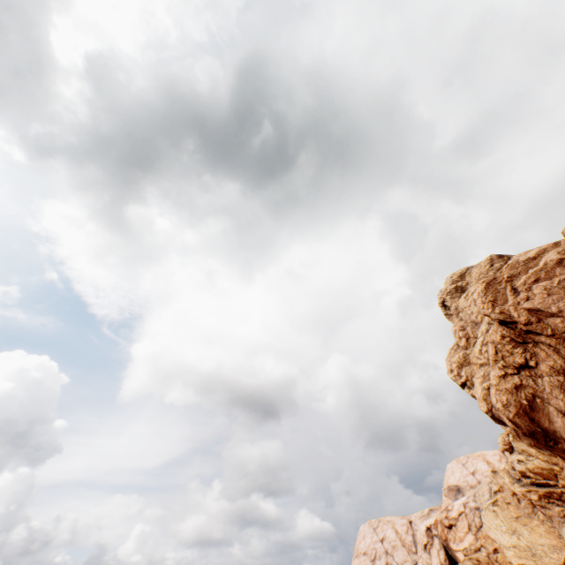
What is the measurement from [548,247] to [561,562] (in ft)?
195

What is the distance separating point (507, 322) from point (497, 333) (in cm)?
112

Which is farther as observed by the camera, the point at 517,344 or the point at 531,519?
the point at 531,519

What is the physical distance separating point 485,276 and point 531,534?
53454 millimetres

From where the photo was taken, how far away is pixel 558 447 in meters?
16.4

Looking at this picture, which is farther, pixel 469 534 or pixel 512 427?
pixel 469 534

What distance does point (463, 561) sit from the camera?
60.5 metres

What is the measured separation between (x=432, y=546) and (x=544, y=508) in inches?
1779

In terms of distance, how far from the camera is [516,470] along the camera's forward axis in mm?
49125

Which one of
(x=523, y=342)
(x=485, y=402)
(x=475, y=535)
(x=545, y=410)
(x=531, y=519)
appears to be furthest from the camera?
(x=475, y=535)

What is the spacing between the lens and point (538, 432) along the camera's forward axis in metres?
16.9

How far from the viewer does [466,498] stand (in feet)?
248

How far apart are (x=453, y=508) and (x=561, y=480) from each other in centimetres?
4320

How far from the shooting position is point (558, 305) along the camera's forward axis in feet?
52.9

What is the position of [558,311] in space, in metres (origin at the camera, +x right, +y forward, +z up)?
(15.70, 16.08, -1.63)

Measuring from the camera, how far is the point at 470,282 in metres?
31.7

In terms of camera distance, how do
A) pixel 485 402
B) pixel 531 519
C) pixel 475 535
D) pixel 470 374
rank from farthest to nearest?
pixel 475 535 → pixel 531 519 → pixel 470 374 → pixel 485 402

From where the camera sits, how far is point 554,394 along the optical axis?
16.1 m

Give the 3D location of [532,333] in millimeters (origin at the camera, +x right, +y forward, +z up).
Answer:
(15269, 17234, -3097)

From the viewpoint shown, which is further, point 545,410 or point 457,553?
point 457,553

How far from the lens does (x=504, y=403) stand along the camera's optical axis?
18.3m

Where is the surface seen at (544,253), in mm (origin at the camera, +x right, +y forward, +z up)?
(17098, 18453, 1874)

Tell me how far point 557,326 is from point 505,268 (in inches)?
197
